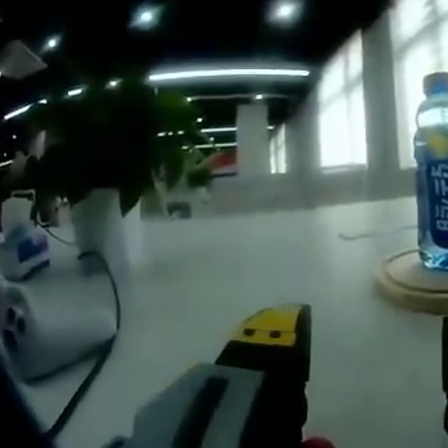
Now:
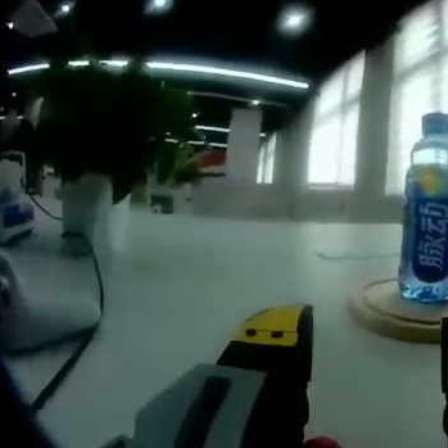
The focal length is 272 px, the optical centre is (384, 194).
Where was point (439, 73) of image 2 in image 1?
[438, 42]
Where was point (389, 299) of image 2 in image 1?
[411, 272]
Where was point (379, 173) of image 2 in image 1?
[391, 149]
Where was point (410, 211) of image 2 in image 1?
[422, 176]
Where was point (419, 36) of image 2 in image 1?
[412, 9]
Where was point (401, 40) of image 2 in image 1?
[395, 15]
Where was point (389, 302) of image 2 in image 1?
[411, 275]
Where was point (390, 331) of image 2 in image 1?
[414, 305]
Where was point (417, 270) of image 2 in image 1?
[437, 237]
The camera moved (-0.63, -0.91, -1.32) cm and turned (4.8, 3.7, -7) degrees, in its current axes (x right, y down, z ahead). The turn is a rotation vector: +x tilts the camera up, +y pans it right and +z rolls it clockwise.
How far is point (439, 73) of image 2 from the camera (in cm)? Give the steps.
In image 1: (438, 42)
Lens distortion: too large to triangulate
Depth by eye ≈ 213.4 cm
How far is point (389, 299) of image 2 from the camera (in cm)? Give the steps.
In image 1: (411, 272)
Lens distortion: too large to triangulate
Depth by eye ≈ 28.4 cm
